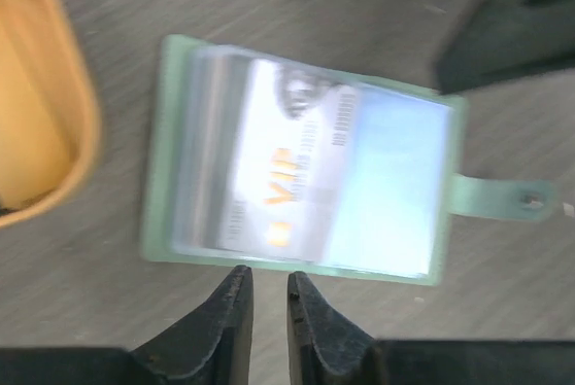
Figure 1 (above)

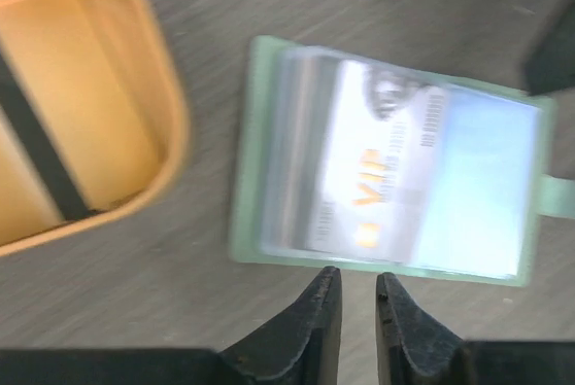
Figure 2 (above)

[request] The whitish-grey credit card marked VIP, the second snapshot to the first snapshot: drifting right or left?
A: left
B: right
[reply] A
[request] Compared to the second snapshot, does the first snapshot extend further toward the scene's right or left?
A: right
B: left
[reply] A
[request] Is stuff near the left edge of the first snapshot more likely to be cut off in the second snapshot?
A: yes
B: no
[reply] B
